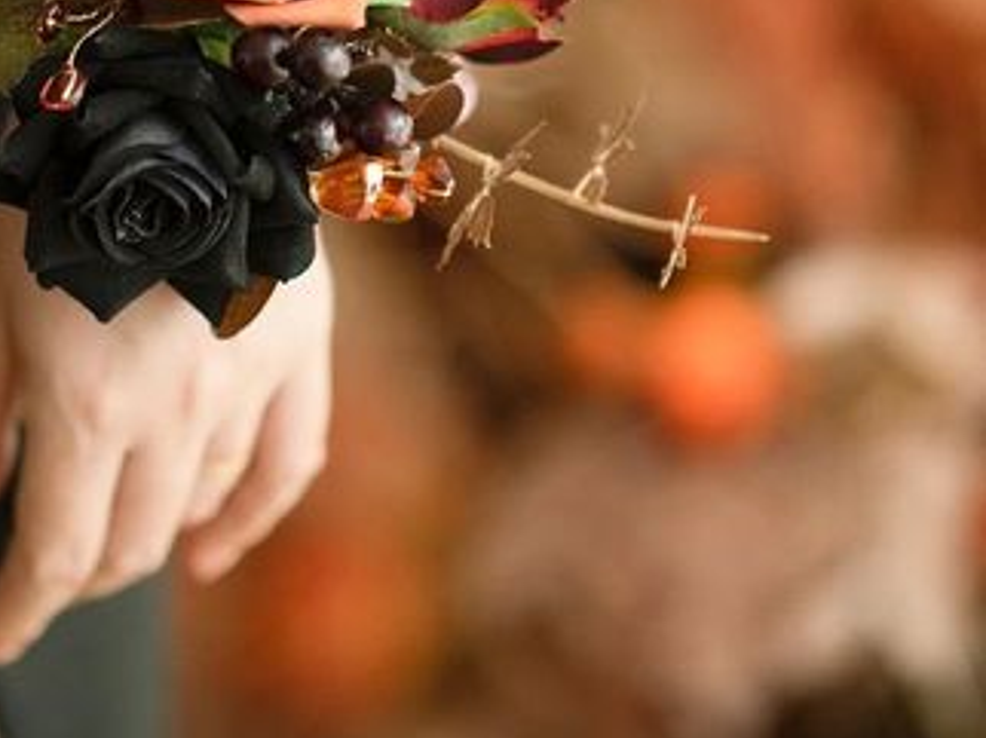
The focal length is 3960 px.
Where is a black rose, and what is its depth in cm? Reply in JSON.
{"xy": [154, 179], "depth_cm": 73.3}
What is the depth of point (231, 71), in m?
0.752
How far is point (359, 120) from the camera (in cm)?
75.0
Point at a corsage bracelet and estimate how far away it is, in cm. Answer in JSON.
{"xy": [231, 19], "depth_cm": 75.3}
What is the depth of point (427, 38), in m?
0.764
